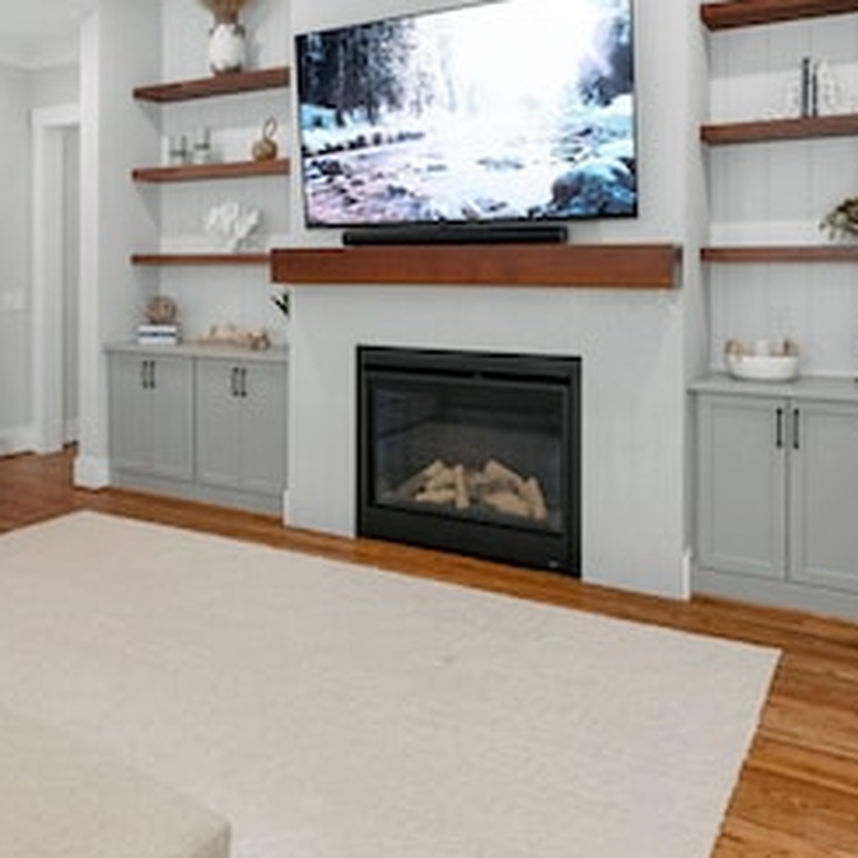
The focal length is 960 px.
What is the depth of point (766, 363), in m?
3.67
